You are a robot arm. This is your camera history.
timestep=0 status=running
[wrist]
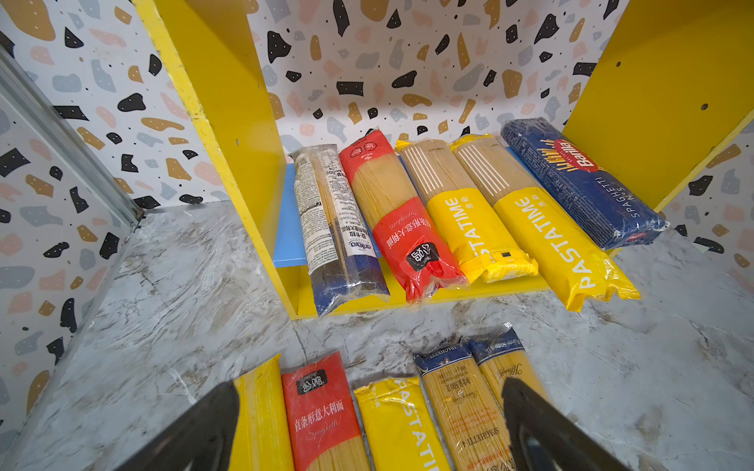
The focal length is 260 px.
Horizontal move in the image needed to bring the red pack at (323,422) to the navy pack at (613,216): right.
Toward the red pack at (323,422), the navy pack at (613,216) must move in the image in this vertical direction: down.
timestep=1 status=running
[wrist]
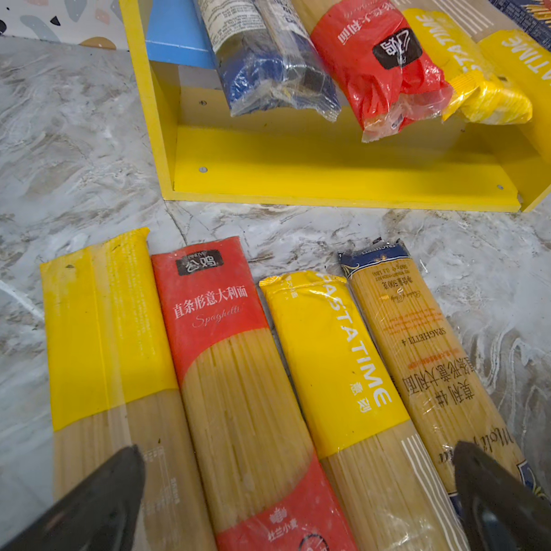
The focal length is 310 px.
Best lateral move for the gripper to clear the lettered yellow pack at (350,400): left.
